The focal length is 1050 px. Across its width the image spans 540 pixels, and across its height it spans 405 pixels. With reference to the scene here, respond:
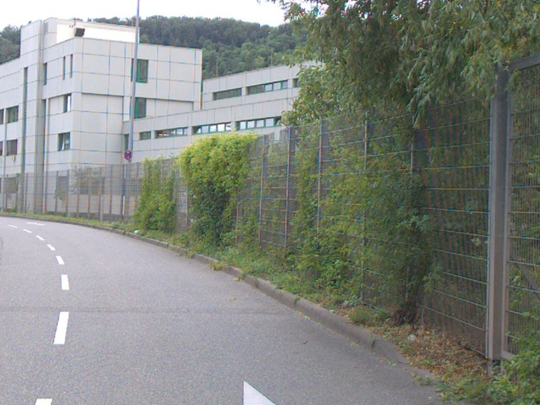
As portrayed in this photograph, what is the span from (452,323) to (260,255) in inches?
398

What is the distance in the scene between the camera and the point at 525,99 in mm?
9348

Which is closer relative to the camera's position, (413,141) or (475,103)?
(475,103)

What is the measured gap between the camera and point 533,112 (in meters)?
9.41

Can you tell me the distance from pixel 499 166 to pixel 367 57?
254cm

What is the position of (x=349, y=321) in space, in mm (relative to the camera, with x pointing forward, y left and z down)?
(12277, -906, 1293)

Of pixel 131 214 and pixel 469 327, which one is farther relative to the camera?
pixel 131 214

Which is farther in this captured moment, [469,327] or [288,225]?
[288,225]

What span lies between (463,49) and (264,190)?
40.1 ft

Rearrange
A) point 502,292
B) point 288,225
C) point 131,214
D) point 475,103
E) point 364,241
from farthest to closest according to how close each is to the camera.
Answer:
point 131,214, point 288,225, point 364,241, point 475,103, point 502,292

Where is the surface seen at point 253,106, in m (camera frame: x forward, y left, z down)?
(78.69, 1.22, -6.80)

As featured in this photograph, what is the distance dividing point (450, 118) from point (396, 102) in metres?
0.64

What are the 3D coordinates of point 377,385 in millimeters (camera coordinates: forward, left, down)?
(8888, -885, 1439)

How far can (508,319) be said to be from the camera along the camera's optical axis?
30.8 feet

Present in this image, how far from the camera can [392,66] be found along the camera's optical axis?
1181 centimetres

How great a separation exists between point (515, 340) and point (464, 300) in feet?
4.17

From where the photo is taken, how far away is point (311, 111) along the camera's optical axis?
19.0m

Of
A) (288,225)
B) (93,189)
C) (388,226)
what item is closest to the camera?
(388,226)

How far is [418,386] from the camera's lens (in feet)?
28.8

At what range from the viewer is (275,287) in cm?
1670

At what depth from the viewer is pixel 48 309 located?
45.8 ft

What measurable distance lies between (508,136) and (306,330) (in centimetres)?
391

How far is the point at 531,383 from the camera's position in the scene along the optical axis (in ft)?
26.1
